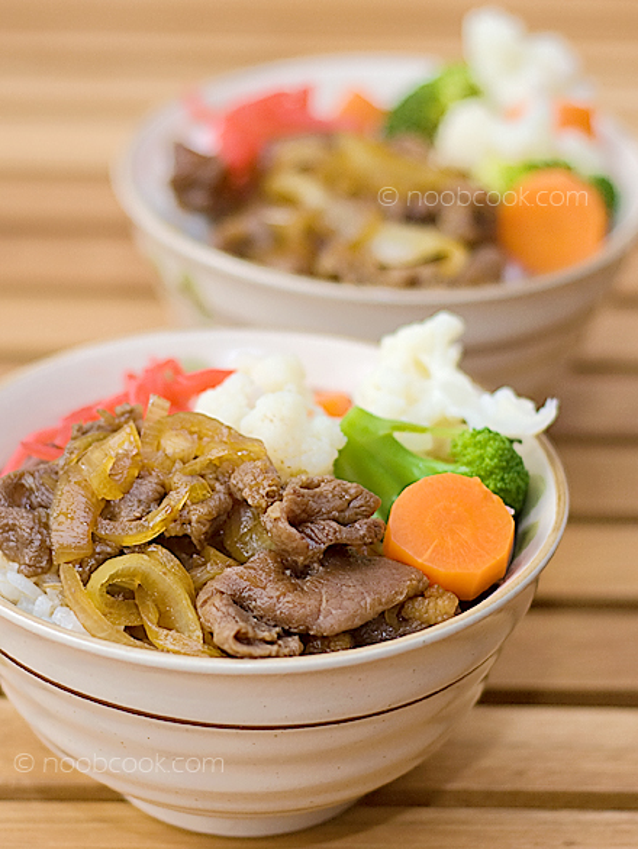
### Tell me if the steamed vegetable near 409,467 is wider than 2.1 in. True or false?
false

### Is the carrot slice near 451,532's width bigger than 2.3 in? True or false?
false

### Depth reading at the carrot slice near 451,532?
16.6 in

